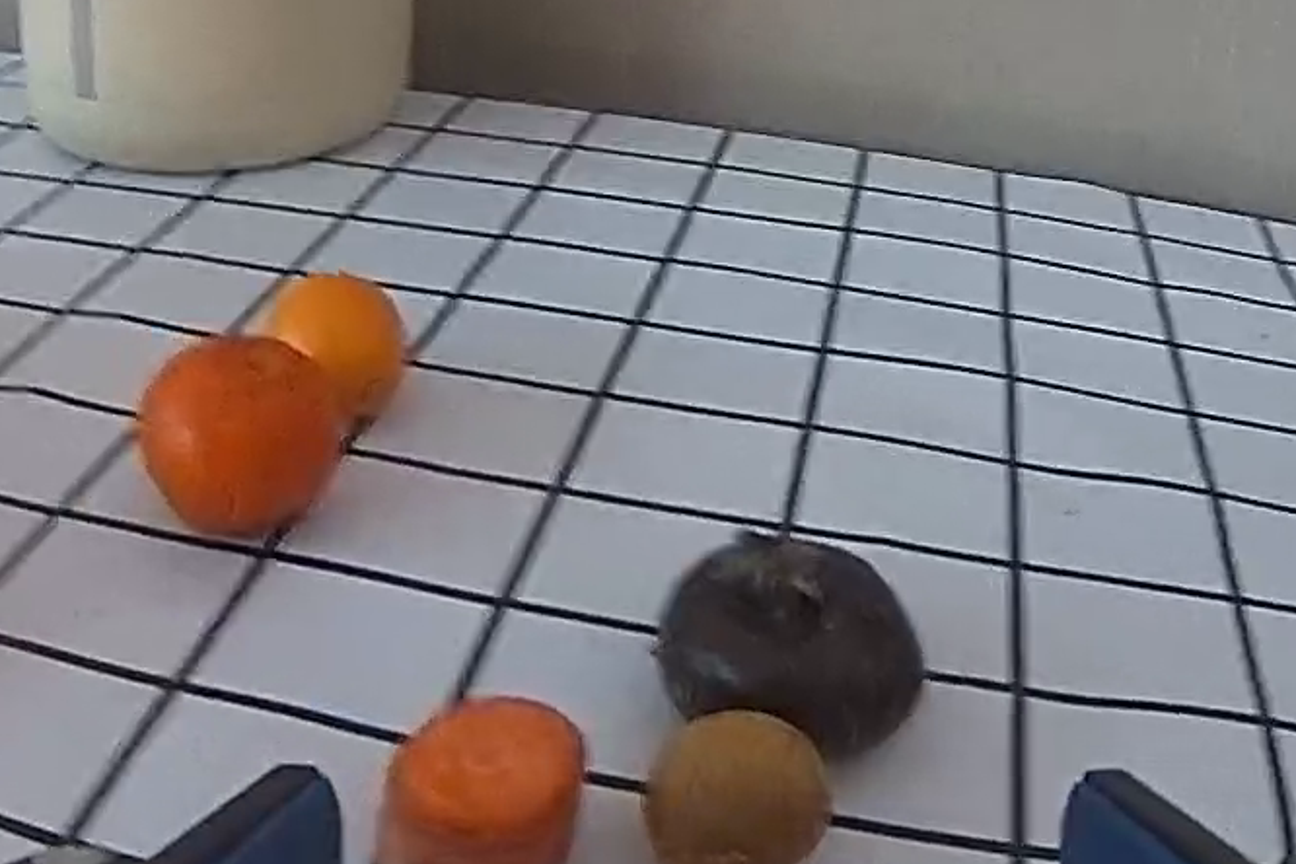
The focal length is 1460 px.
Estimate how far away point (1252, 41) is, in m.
0.489
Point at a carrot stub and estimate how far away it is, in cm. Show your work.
Pixel: (477, 816)
Edges: (386, 794), (574, 821)
Apparent size = √((574 − 386)² + (821 − 794)²) = 190 px
Real size ≈ 2.6 cm
Depth = focal length × real size / apparent size = 1460 × 2.6 / 190 = 20.0 cm
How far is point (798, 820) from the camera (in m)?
0.199
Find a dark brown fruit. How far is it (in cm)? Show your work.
Pixel: (792, 633)
Edges: (665, 604), (924, 677)
Apparent size = √((924 − 665)² + (677 − 604)²) = 269 px
Real size ≈ 4.3 cm
Depth = focal length × real size / apparent size = 1460 × 4.3 / 269 = 23.3 cm
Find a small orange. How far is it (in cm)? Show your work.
Pixel: (240, 431)
Edges: (241, 337), (241, 536)
Apparent size = 536 − 337 = 199 px
Real size ≈ 3.8 cm
Depth = focal length × real size / apparent size = 1460 × 3.8 / 199 = 27.9 cm
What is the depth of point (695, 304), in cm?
38.2
